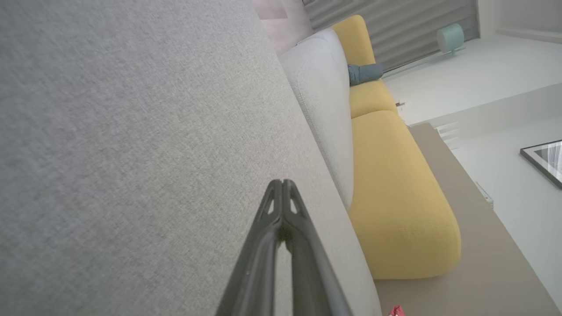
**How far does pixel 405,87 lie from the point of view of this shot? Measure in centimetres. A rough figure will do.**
about 247 cm

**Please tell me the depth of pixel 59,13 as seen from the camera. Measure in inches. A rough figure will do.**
about 4 in

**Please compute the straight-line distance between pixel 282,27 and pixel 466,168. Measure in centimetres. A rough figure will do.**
about 178 cm

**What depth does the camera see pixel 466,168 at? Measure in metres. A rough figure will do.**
about 1.48 m

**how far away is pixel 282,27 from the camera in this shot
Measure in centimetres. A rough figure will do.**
about 177 cm

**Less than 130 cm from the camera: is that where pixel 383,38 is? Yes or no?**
no

